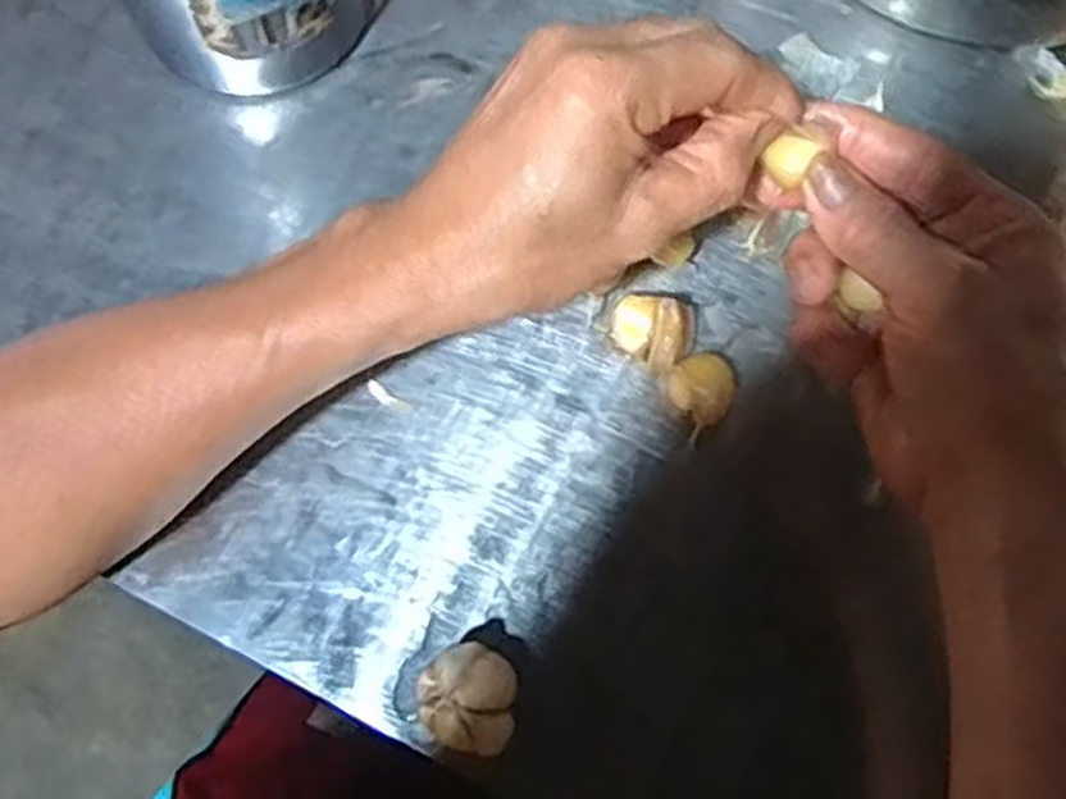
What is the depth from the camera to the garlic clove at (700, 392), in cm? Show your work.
Edges: (685, 356), (718, 423)
Physical size across the line of sight ~ 3.0 cm
Size in the image = sqrt((718 - 685)**2 + (423 - 356)**2) = 75 px
Focal length ~ 1000 px
Distance = focal length * physical size / size in the image = 1000 * 3.0 / 75 = 40.0 cm
